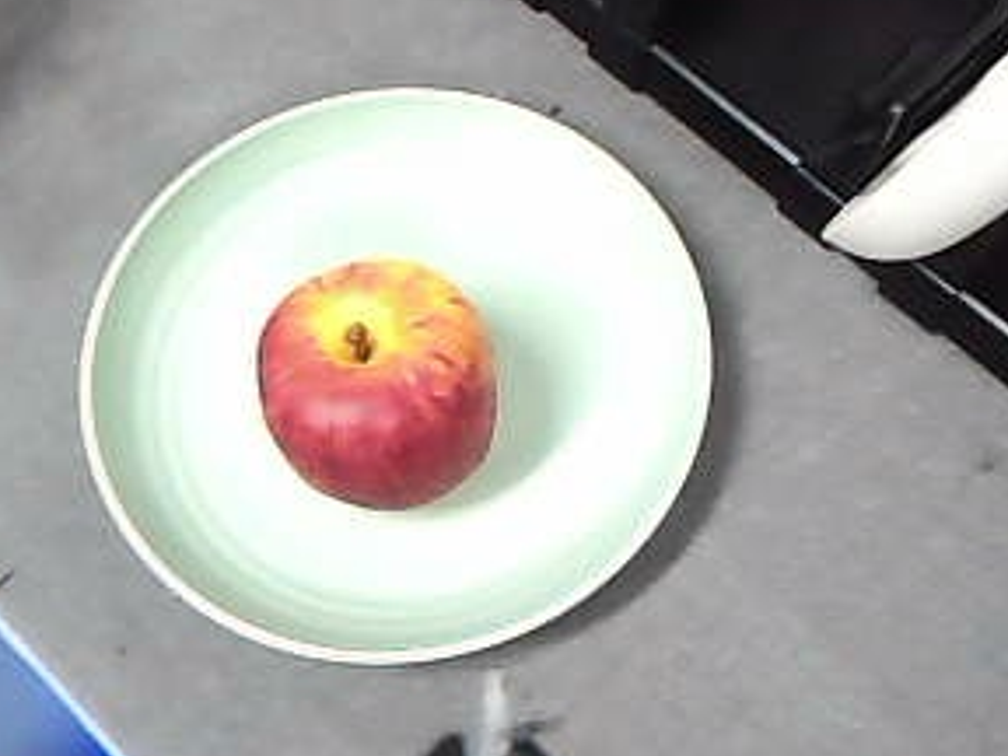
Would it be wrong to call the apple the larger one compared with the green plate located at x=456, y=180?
Yes

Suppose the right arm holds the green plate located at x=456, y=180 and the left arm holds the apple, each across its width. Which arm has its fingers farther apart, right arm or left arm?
Right arm

